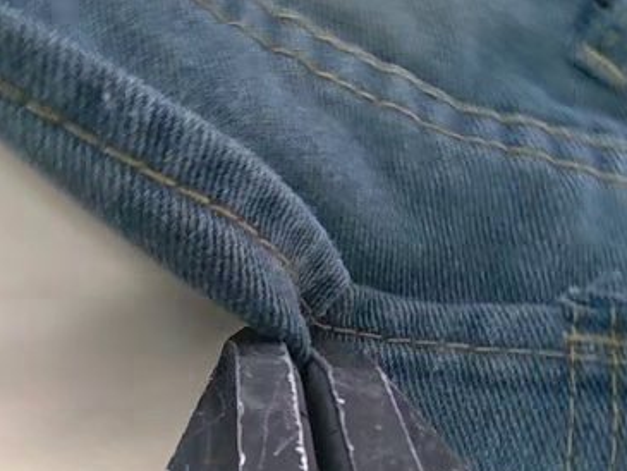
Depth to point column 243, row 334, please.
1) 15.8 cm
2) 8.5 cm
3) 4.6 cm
2) 8.5 cm
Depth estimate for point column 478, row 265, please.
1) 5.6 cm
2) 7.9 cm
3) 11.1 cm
3) 11.1 cm
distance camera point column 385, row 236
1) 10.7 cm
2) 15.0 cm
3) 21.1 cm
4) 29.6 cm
1) 10.7 cm
